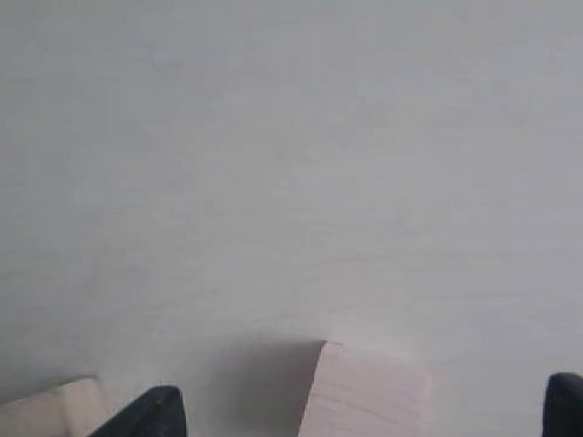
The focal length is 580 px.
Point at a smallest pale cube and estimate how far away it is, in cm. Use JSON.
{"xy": [369, 399], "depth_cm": 20.2}
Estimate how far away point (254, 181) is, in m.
0.249
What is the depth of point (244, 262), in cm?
24.6
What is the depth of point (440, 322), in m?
0.241
